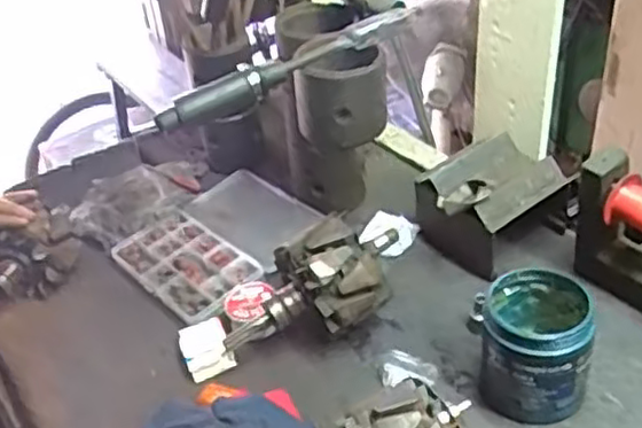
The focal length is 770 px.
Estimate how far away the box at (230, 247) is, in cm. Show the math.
Edge pixels: (146, 292), (283, 191)
True size ≈ 19.5 cm
Size in the image = sqrt((283 - 146)^2 + (292 - 191)^2) = 170 px
Depth = focal length * true size / size in the image = 770 * 19.5 / 170 = 88.3 cm
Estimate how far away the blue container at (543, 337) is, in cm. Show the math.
Edge pixels: (536, 268), (536, 425)
True size ≈ 13.6 cm
Size in the image = 425 - 268 = 157 px
Depth = focal length * true size / size in the image = 770 * 13.6 / 157 = 66.7 cm
